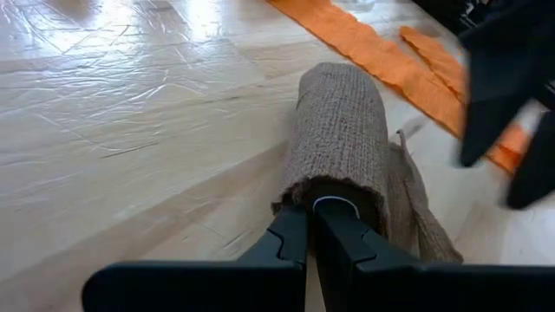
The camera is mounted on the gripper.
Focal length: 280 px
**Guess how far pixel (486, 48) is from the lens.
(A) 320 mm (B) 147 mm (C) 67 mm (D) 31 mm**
B

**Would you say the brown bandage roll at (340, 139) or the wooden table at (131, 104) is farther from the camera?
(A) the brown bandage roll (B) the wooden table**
B

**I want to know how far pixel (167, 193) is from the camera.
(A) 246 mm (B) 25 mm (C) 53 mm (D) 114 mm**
D

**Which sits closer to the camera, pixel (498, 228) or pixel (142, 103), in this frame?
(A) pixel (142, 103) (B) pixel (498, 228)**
A

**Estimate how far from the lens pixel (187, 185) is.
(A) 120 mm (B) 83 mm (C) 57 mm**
A

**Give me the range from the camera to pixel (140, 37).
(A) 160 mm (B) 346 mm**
A

